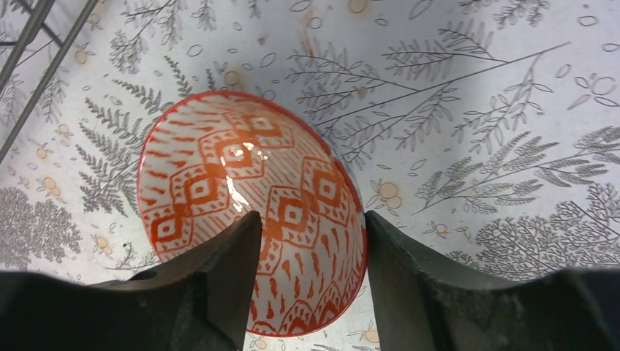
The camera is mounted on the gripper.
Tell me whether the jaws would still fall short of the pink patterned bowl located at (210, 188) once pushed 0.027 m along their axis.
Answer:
No.
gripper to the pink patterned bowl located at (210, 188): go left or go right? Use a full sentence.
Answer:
The side of the gripper that the pink patterned bowl located at (210, 188) is on is the left.
